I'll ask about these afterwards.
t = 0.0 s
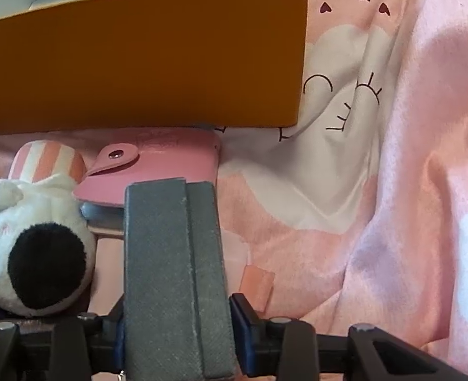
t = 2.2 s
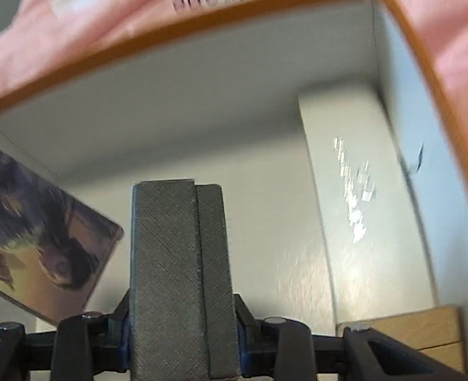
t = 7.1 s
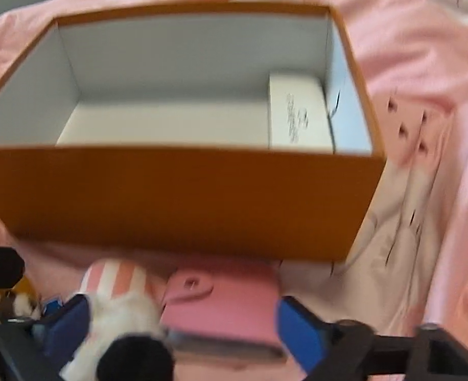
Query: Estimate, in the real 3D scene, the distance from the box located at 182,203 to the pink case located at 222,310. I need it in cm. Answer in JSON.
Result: {"answer_cm": 7.4}
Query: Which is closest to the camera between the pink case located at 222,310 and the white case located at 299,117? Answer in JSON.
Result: {"answer": "pink case"}
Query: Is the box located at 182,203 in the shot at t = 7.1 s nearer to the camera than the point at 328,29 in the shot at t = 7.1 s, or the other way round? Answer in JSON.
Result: {"answer": "box located at 182,203 in the shot at t = 7.1 s"}
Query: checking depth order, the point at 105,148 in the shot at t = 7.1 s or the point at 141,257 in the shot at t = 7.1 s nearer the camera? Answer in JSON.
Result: {"answer": "point at 105,148 in the shot at t = 7.1 s"}
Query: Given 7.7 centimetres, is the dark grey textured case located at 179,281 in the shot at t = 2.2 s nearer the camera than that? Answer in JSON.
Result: {"answer": false}
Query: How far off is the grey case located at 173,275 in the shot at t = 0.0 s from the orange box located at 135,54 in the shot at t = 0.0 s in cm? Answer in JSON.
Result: {"answer_cm": 14.7}
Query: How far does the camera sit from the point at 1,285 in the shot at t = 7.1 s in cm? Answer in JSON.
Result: {"answer_cm": 14.6}
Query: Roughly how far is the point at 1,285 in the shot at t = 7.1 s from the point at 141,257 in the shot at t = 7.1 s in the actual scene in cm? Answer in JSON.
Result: {"answer_cm": 15.2}
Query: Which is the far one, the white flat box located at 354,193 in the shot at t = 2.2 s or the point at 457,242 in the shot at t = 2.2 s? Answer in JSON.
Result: {"answer": "white flat box located at 354,193 in the shot at t = 2.2 s"}
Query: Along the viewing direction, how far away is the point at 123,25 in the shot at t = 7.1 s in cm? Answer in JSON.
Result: {"answer_cm": 36.6}
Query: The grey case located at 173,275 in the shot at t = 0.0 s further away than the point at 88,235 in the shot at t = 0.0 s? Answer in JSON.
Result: {"answer": false}
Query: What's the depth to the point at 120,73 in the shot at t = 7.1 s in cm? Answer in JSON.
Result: {"answer_cm": 41.3}
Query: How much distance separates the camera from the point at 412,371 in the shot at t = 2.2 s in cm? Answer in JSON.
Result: {"answer_cm": 6.9}
